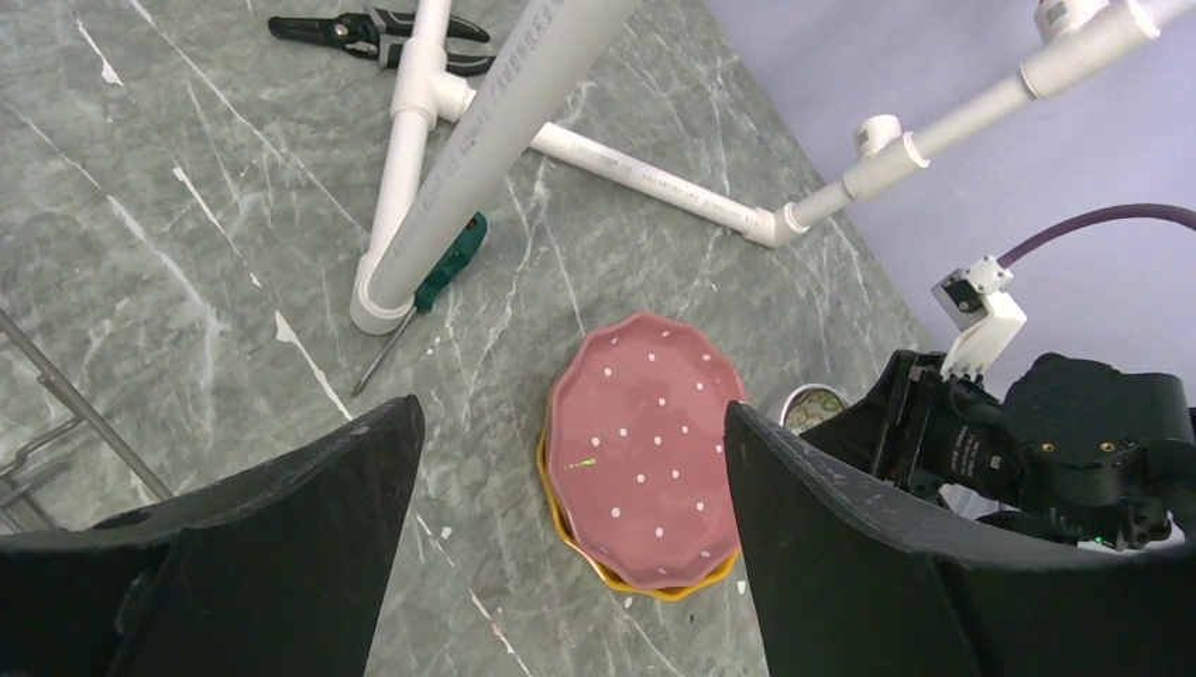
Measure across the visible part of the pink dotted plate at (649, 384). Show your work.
Real size: about 19.3 cm
Edges: (638, 587), (651, 314)
Size in the image = sqrt((651 - 638)^2 + (587 - 314)^2) = 273 px
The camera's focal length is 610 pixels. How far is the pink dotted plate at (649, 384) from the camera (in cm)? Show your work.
Distance = focal length * real size / size in the image = 610 * 19.3 / 273 = 43.1 cm
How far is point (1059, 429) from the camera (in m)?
0.289
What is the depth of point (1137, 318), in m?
0.591
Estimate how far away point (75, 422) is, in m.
0.301
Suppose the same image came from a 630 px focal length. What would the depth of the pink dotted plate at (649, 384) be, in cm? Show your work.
Distance = focal length * real size / size in the image = 630 * 19.3 / 273 = 44.5 cm
